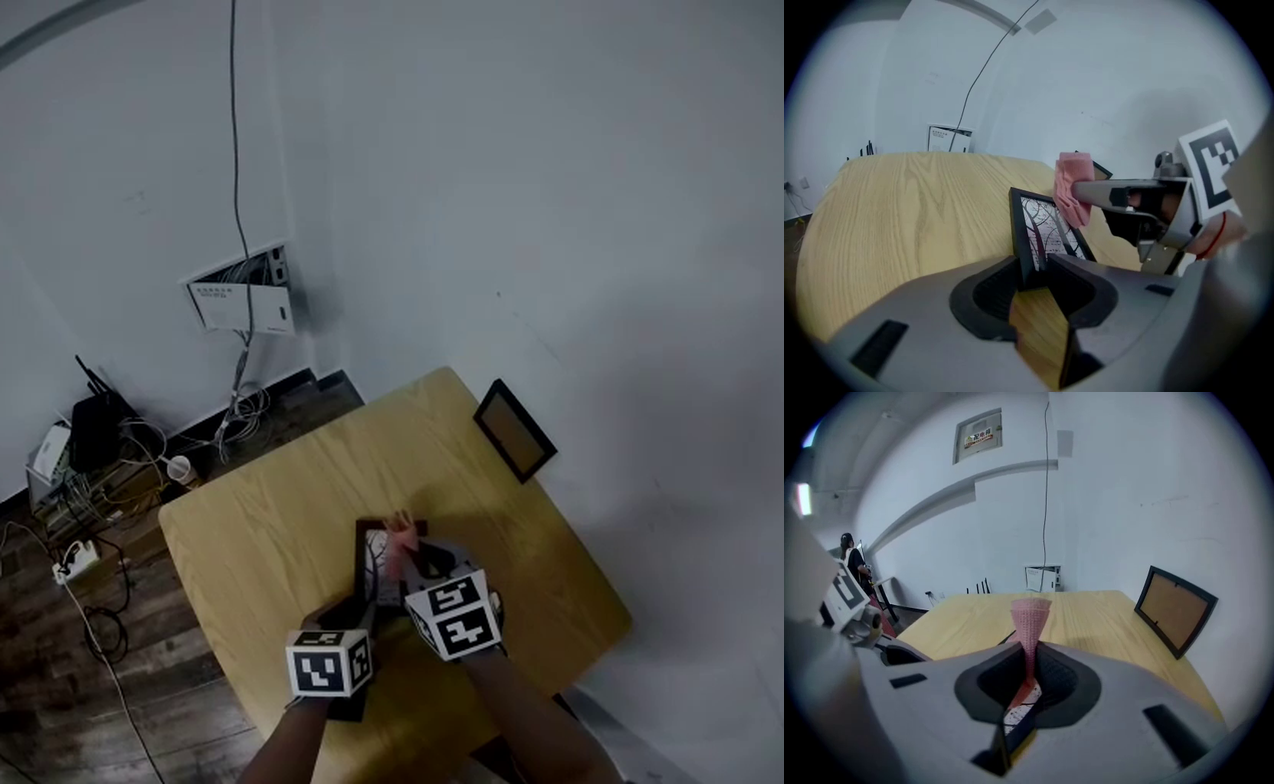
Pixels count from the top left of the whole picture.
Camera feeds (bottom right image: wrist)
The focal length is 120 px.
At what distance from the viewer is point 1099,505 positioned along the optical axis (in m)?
0.372

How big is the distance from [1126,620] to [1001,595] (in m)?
0.343

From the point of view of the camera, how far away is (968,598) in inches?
14.46

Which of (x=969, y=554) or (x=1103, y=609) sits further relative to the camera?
(x=969, y=554)

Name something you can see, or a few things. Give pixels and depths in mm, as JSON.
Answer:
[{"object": "pink cloth", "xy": [1029, 618], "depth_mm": 99}]

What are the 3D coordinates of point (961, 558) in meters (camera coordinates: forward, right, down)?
(1.098, -0.711, -0.282)

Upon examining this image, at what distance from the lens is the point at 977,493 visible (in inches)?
29.76

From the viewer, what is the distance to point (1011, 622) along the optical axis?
0.792ft

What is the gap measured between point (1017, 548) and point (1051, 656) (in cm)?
90.4

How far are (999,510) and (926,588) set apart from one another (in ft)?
4.955

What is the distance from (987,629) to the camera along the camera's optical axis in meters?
0.225

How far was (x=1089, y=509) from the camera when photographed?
48.1 cm

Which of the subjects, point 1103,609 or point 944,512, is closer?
point 1103,609

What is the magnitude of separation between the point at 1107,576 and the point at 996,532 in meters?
0.843

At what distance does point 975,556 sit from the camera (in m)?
1.072

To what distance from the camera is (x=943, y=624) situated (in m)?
0.240

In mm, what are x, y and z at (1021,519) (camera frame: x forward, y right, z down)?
(809, -65, -509)

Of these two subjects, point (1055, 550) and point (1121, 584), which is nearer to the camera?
point (1121, 584)
